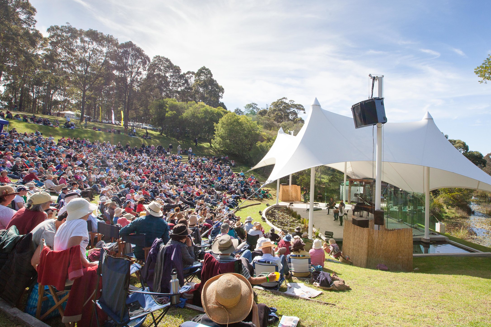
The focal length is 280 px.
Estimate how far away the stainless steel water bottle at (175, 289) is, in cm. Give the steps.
Edge pixels: (173, 268), (175, 304)
True size ≈ 35.5 cm
Size in the image = √((175 - 173)² + (304 - 268)²) = 36 px
Distance from the camera = focal length × true size / size in the image = 280 × 35.5 / 36 = 276.1 cm
